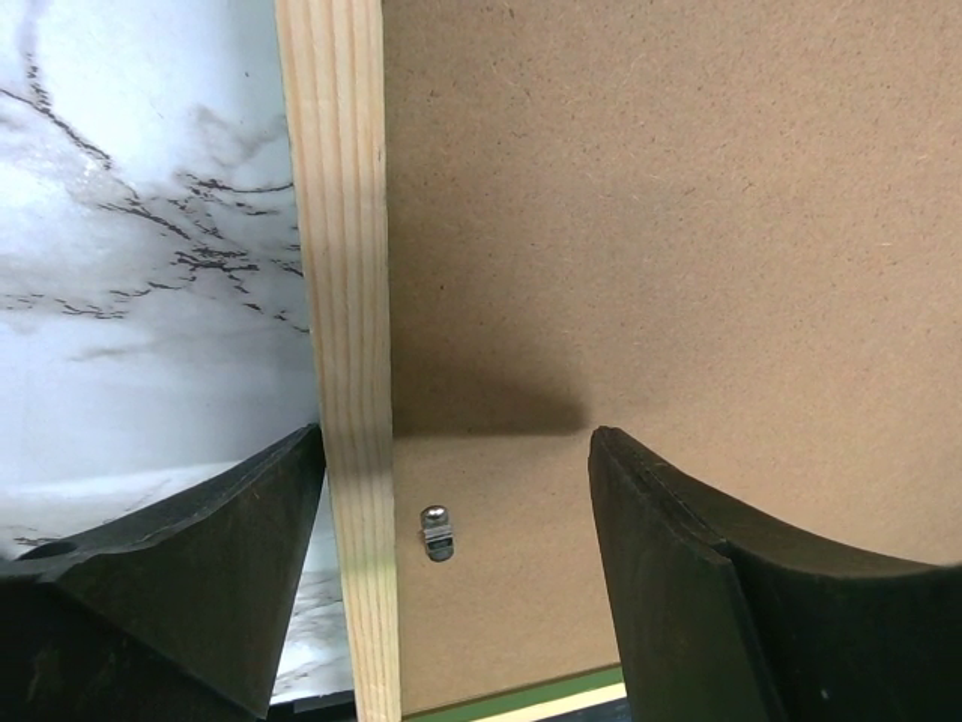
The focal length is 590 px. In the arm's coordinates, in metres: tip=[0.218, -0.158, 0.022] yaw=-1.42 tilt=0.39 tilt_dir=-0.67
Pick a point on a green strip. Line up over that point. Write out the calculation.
Green strip: pixel (556, 691)
Going straight down, the gripper lands at: (455, 432)
Error right in the picture: about 0.036 m
Error up in the picture: about -0.146 m
Picture right, in the arm's axes = (cos(yaw), sin(yaw)) = (cos(-1.42), sin(-1.42)) = (0.150, -0.989)
Picture up, in the arm's axes = (-sin(yaw), cos(yaw)) = (0.989, 0.150)
Move = error right * picture right + error up * picture up = 0.036 * (0.150, -0.989) + (-0.146) * (0.989, 0.150) = (-0.139, -0.058) m
Target = tip + move = (0.218, -0.158) + (-0.139, -0.058) = (0.079, -0.216) m
Distance to move = sqrt((-0.139)^2 + (-0.058)^2) = 0.151 m
Already lined up (within 0.02 m)? 0.151 >= 0.02, so no
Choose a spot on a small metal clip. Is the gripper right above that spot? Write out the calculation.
Small metal clip: pixel (436, 522)
Going straight down, the gripper lands at: (455, 432)
Error right in the picture: about -0.007 m
Error up in the picture: about -0.032 m
Picture right, in the arm's axes = (cos(yaw), sin(yaw)) = (cos(-1.42), sin(-1.42)) = (0.150, -0.989)
Picture up, in the arm's axes = (-sin(yaw), cos(yaw)) = (0.989, 0.150)
Move = error right * picture right + error up * picture up = -0.007 * (0.150, -0.989) + (-0.032) * (0.989, 0.150) = (-0.033, 0.002) m
Target = tip + move = (0.218, -0.158) + (-0.033, 0.002) = (0.185, -0.156) m
Distance to move = sqrt((-0.033)^2 + 0.002^2) = 0.033 m
Lined up (within 0.02 m)? 0.033 >= 0.02, so no
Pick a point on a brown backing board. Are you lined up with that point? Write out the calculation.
Brown backing board: pixel (677, 217)
Going straight down, the gripper lands at: (455, 432)
Error right in the picture: about 0.053 m
Error up in the picture: about 0.053 m
Picture right, in the arm's axes = (cos(yaw), sin(yaw)) = (cos(-1.42), sin(-1.42)) = (0.150, -0.989)
Picture up, in the arm's axes = (-sin(yaw), cos(yaw)) = (0.989, 0.150)
Move = error right * picture right + error up * picture up = 0.053 * (0.150, -0.989) + 0.053 * (0.989, 0.150) = (0.060, -0.044) m
Target = tip + move = (0.218, -0.158) + (0.060, -0.044) = (0.278, -0.202) m
Distance to move = sqrt(0.060^2 + (-0.044)^2) = 0.074 m
Lined up (within 0.02 m)? 0.074 >= 0.02, so no
